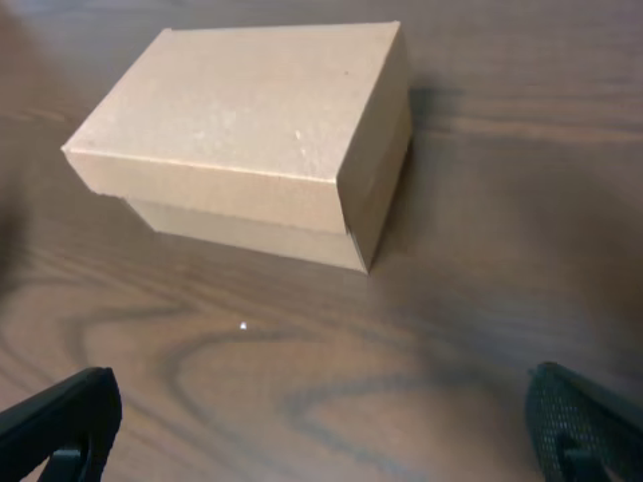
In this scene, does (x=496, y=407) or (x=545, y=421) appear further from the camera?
(x=496, y=407)

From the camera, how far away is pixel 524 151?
0.318 m

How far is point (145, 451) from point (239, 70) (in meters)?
0.252

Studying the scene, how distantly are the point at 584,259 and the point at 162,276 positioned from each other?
29.7 centimetres

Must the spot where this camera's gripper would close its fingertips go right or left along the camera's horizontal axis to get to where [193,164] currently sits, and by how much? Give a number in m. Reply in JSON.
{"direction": "left", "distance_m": 0.070}

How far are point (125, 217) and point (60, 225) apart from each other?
0.071 m

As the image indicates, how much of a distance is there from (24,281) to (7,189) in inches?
5.59

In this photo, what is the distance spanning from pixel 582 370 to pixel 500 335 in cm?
4.4

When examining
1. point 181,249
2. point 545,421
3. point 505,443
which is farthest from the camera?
point 181,249

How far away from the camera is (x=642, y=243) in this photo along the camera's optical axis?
0.862 ft

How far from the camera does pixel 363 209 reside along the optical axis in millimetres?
258

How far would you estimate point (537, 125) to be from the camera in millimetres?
328

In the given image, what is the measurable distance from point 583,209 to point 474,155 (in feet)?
0.273

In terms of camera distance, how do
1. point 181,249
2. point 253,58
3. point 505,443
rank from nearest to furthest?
point 505,443 → point 253,58 → point 181,249

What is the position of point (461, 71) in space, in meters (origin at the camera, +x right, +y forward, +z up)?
(0.122, 0.378, 0.148)

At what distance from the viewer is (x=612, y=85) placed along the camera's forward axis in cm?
33.0

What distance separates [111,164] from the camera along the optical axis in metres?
0.270

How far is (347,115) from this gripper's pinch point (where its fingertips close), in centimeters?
17.3

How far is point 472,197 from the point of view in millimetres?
309

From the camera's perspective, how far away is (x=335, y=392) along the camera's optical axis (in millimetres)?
262

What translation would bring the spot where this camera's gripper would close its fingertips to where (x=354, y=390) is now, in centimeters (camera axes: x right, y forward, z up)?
(2.1, 16.5, -5.5)

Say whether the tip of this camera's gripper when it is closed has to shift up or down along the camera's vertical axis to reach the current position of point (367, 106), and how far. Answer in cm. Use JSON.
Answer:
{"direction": "up", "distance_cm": 10.8}

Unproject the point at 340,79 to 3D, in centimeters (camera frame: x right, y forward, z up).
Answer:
(1.1, 25.3, 9.4)

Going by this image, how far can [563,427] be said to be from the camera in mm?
80

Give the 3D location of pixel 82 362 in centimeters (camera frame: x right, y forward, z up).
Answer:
(-17.7, 31.9, -9.0)

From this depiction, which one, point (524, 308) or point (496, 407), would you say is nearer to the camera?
point (496, 407)
